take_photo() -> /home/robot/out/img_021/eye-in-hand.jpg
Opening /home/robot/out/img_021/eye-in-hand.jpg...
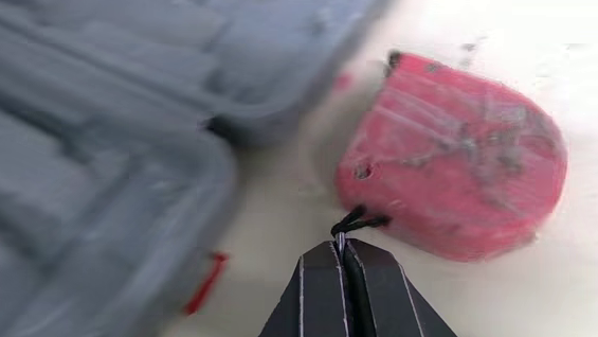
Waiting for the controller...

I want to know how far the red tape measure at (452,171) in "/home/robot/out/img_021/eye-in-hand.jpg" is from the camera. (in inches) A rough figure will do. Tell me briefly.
4 inches.
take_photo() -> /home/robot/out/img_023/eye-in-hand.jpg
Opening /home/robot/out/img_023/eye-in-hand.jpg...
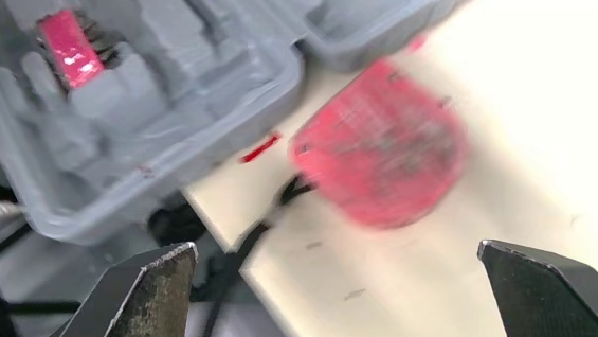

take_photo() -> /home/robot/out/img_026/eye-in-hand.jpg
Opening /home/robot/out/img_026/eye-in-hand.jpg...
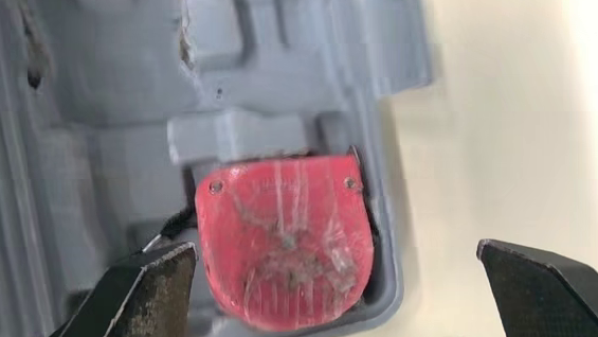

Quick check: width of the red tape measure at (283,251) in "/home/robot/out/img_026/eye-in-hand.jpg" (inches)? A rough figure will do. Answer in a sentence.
I'd estimate 2 inches.
